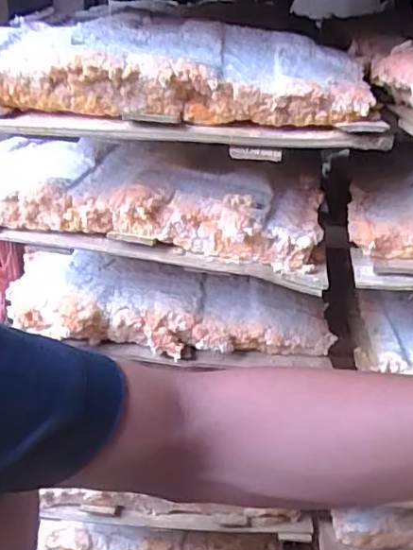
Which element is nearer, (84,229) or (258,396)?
(258,396)

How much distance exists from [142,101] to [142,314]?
149 millimetres

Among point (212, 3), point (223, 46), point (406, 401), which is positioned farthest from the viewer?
point (212, 3)

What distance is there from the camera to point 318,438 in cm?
26.6

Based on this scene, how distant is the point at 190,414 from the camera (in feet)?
0.897

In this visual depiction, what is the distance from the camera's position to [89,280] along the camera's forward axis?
40.6 centimetres

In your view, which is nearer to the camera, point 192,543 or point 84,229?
point 84,229

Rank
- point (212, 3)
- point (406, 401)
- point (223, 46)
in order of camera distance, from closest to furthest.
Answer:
point (406, 401) → point (223, 46) → point (212, 3)

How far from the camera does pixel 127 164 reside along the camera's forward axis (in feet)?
1.226

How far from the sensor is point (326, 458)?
26.5cm

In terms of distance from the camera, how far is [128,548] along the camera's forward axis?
0.503 meters

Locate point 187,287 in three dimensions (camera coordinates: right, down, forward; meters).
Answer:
(-0.013, 0.009, 0.413)

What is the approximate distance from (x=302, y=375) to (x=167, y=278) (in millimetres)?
160

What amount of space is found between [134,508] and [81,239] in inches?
9.36

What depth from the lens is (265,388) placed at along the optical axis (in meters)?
0.281

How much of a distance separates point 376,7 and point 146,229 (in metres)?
0.443

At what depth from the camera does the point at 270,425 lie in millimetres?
271

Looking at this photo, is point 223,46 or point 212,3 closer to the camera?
point 223,46

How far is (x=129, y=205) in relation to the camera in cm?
32.4

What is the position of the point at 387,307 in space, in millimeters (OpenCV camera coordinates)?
(132, 24, 427)

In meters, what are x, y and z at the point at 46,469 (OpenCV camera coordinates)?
(-0.063, 0.077, 0.235)

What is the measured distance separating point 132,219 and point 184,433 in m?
0.123

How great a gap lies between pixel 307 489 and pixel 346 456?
0.080ft
